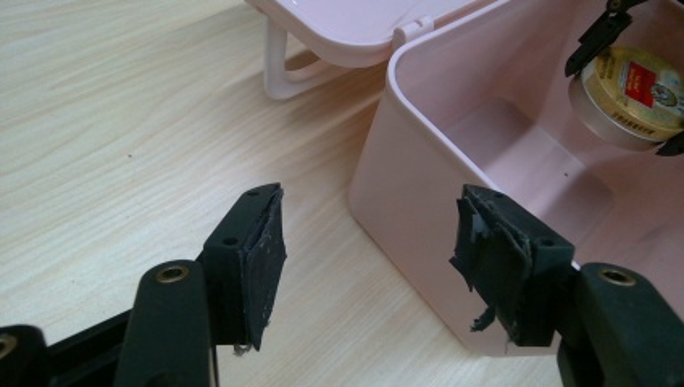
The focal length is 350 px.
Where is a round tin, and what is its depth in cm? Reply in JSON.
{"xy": [628, 86], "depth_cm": 21.1}
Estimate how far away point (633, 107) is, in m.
0.20
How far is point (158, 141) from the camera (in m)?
0.26
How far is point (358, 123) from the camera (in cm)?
29.6
